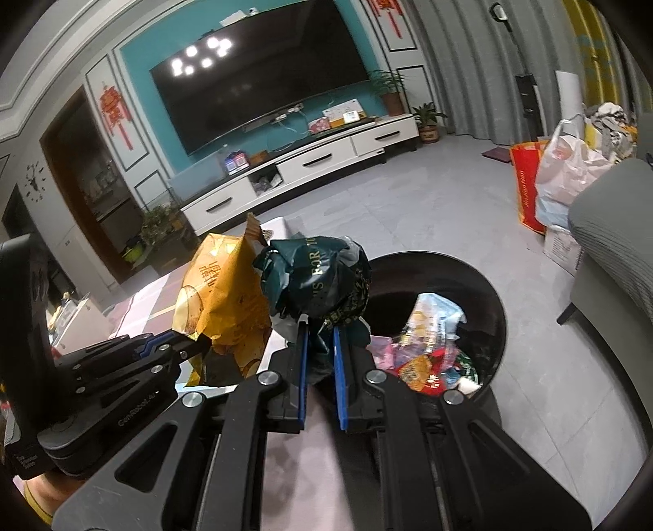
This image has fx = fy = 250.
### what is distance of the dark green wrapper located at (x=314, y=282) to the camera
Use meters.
0.103 meters

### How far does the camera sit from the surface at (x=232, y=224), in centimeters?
193.7 centimeters

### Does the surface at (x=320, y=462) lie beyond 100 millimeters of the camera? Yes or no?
Yes

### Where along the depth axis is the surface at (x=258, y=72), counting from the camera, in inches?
60.0 inches

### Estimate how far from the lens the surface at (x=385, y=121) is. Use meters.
1.767 meters

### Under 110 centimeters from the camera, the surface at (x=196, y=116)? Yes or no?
No

